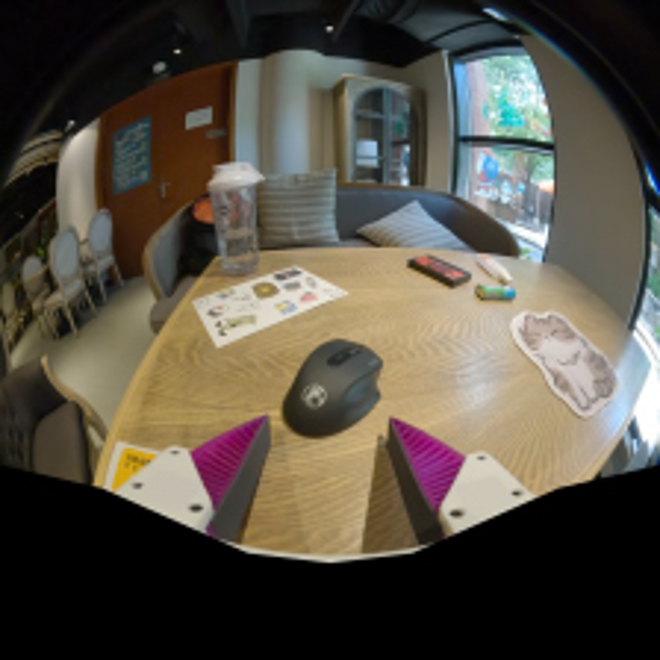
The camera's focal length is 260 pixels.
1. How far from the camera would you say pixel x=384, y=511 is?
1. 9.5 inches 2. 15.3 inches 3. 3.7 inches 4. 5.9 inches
4
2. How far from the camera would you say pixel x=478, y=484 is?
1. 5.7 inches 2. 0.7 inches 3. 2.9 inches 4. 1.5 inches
3
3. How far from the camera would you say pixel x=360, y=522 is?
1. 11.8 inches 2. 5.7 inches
2
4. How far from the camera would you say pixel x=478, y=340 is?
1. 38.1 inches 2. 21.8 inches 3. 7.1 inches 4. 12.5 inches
4
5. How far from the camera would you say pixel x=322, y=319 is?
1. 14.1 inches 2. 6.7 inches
1
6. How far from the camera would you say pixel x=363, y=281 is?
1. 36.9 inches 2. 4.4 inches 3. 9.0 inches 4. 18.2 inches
4
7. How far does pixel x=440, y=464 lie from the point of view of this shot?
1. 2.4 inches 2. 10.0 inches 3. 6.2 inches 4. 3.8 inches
4
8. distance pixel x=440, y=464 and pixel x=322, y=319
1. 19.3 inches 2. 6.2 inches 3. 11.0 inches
3
